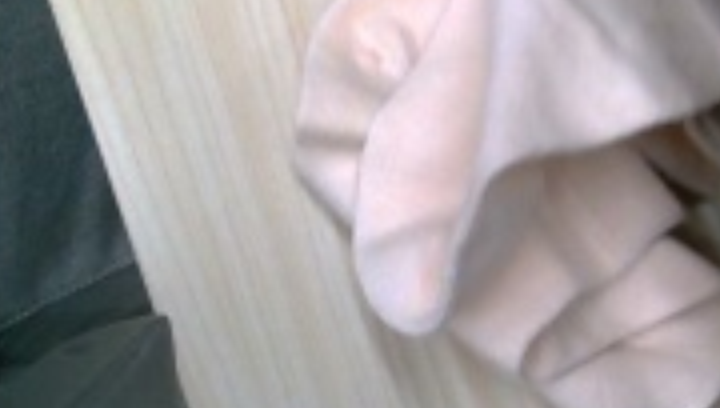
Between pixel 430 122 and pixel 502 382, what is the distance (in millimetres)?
64

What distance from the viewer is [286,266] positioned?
0.731 feet

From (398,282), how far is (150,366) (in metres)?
0.100

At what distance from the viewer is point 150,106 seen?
238 mm

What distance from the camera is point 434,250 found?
0.188 m

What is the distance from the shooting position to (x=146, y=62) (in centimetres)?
24.0

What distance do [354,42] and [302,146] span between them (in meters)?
0.030

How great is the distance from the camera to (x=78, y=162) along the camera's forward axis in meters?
0.357

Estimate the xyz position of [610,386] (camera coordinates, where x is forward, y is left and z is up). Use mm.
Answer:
(186, -56, -40)

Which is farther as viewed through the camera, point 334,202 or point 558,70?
point 334,202

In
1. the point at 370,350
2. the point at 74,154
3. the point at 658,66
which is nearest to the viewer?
the point at 658,66

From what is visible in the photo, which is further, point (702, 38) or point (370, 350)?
point (370, 350)

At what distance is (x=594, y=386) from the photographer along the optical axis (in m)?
0.186

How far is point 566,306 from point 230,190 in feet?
0.306

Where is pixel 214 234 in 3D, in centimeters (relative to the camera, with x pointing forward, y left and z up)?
(22.8, 3.6, -0.8)

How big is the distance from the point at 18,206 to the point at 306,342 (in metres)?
0.183

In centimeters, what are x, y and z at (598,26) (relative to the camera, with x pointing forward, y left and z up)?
(17.6, -4.8, 3.6)

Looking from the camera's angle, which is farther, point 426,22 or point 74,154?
point 74,154

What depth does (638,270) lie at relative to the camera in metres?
0.191

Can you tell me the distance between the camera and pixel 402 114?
20.1cm

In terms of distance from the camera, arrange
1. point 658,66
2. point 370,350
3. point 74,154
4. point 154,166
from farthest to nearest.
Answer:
point 74,154 > point 154,166 > point 370,350 > point 658,66

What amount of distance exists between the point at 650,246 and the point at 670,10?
0.051 m

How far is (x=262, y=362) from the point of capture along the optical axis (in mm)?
220
